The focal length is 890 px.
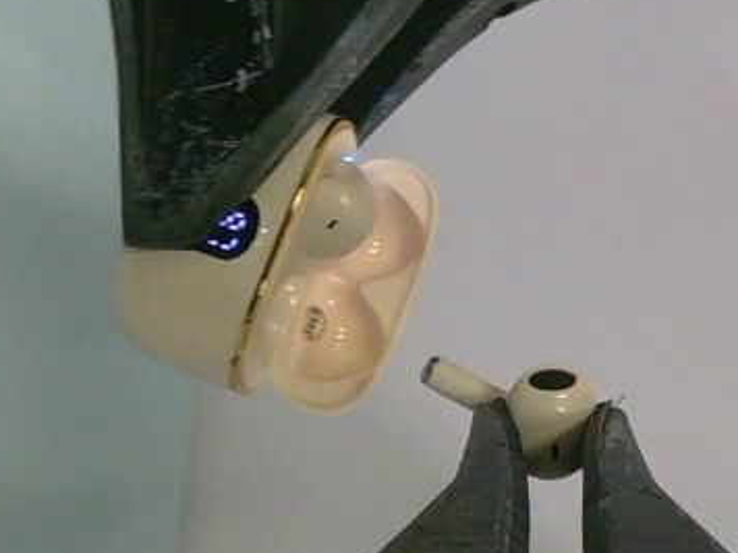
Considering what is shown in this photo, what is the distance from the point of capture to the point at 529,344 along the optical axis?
2.120ft

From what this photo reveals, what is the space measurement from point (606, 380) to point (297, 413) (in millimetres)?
231

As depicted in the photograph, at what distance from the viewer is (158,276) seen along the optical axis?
0.136 metres

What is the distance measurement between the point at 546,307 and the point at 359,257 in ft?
1.617

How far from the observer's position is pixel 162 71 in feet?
0.436

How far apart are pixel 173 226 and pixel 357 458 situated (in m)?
0.552

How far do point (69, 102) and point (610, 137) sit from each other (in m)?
0.364

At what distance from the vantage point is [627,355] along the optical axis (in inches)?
24.50

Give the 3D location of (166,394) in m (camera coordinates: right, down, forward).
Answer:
(-0.138, 0.085, 0.671)

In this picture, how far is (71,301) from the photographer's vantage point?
1.880 ft

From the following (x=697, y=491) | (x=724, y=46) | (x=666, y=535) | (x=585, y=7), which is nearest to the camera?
(x=666, y=535)

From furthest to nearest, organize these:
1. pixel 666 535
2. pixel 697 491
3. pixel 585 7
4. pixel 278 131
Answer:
pixel 585 7, pixel 697 491, pixel 278 131, pixel 666 535

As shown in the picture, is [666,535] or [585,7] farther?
[585,7]

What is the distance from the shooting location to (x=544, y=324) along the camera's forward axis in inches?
25.41

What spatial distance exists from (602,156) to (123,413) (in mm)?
380

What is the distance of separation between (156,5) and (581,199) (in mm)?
558

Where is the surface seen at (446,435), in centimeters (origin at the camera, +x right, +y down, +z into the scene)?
(5.8, 11.7, 65.1)

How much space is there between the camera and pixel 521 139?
2.245 feet

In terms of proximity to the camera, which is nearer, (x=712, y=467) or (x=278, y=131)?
(x=278, y=131)

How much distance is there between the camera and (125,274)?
0.139 metres

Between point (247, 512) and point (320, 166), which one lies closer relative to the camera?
point (320, 166)

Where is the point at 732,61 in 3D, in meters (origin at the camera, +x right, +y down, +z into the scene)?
(0.274, -0.165, 0.644)

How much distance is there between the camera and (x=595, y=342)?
63.1 centimetres
